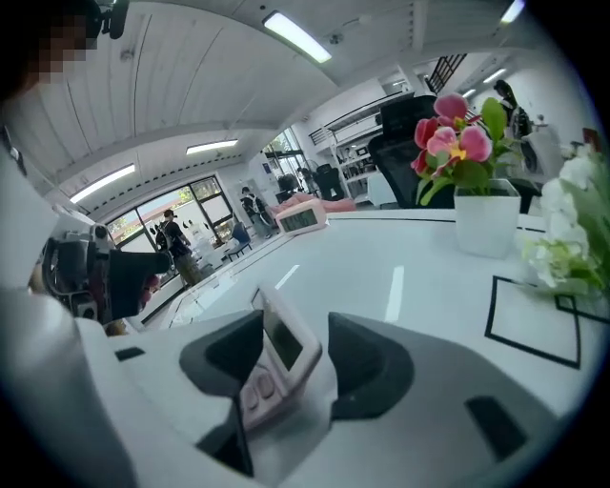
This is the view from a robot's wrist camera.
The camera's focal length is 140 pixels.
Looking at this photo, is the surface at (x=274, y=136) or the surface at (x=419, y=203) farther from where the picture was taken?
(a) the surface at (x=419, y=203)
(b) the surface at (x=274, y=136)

b

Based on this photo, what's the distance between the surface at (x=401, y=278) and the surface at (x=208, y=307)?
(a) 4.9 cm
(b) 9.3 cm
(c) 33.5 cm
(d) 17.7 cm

c

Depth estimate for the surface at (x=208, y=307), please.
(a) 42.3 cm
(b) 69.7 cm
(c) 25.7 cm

c

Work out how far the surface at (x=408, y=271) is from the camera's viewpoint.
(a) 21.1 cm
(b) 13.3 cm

b

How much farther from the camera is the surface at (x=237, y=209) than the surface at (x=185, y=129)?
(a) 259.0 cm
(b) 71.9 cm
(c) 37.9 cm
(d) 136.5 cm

a

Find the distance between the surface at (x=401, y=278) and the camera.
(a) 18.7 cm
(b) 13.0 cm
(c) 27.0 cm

b

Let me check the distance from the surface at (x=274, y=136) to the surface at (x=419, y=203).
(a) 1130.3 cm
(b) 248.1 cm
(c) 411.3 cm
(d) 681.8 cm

c

